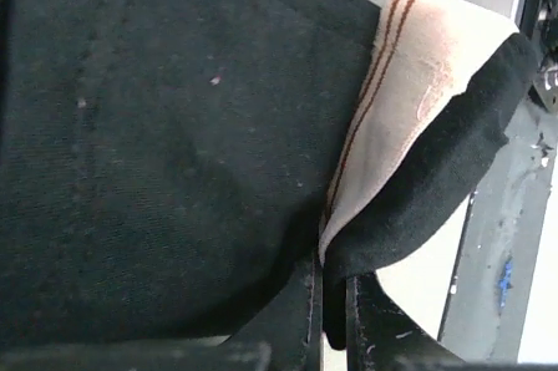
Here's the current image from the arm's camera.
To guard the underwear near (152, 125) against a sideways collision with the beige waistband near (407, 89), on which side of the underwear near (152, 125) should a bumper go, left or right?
right
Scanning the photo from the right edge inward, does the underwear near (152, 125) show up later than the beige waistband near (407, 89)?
yes
